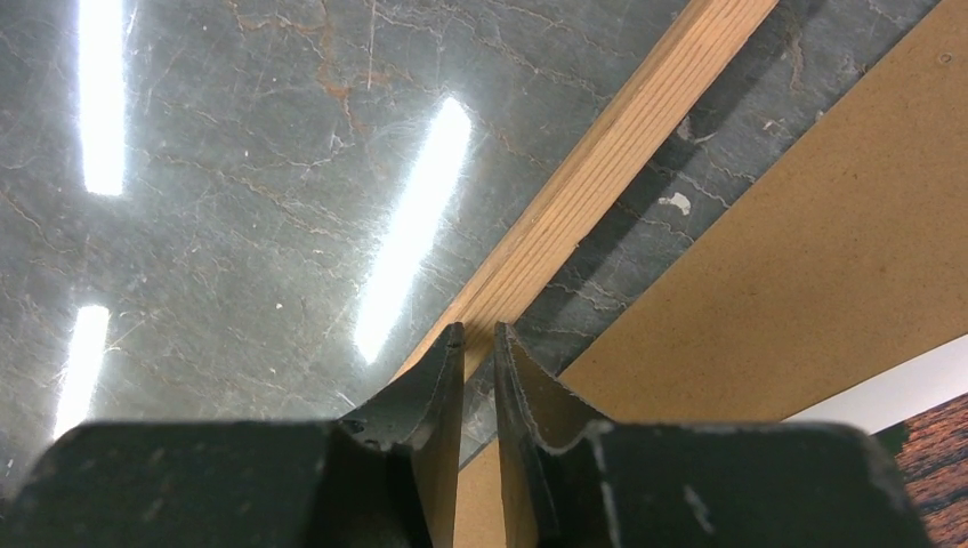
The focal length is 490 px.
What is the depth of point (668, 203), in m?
0.17
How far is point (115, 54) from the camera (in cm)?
20.8
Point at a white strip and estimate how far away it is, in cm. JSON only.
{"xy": [926, 381], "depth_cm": 15.3}
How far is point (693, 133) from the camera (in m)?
0.17
